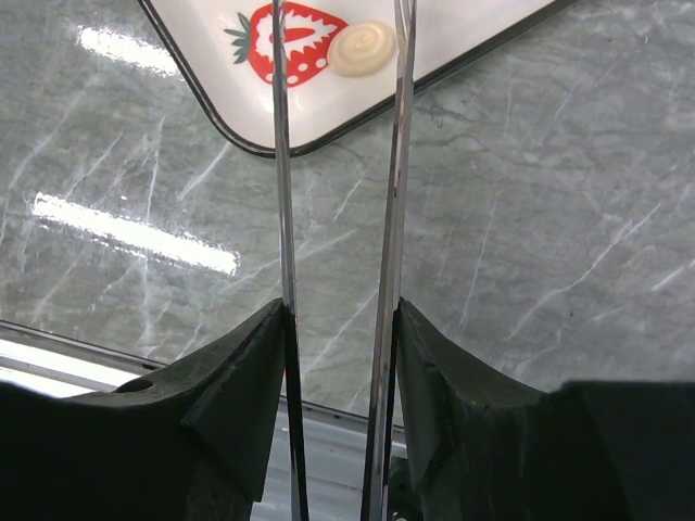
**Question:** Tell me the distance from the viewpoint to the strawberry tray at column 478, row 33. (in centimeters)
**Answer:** 24.3

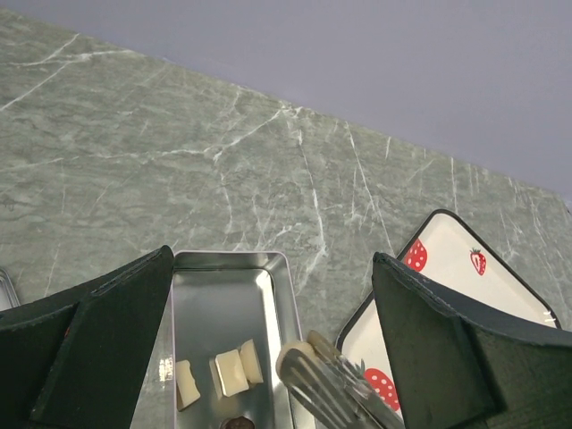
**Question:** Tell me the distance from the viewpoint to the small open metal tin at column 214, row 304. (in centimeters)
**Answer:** 35.3

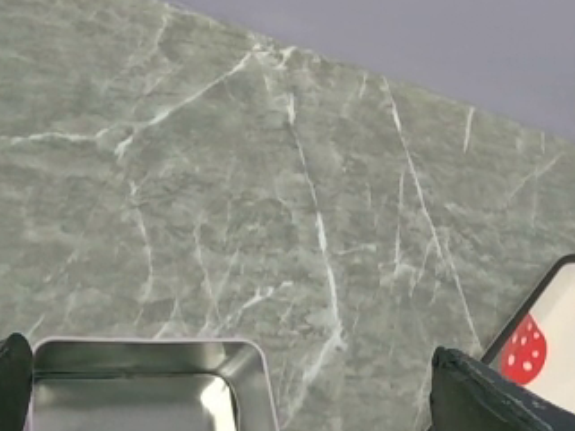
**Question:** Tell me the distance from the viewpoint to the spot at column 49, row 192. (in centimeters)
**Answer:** 40.8

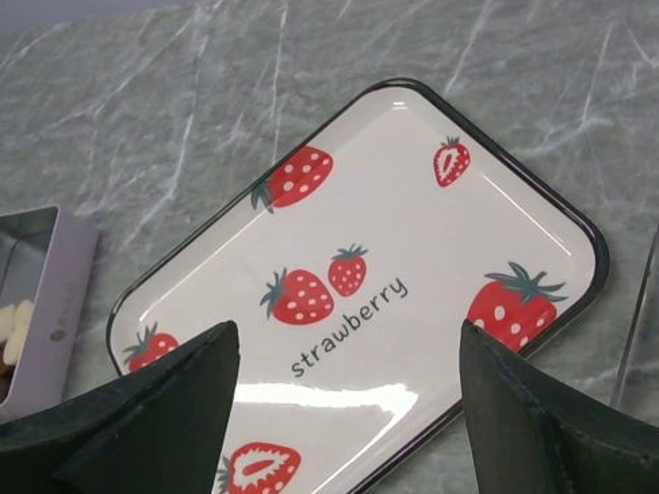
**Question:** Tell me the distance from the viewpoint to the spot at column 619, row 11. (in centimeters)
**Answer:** 43.2

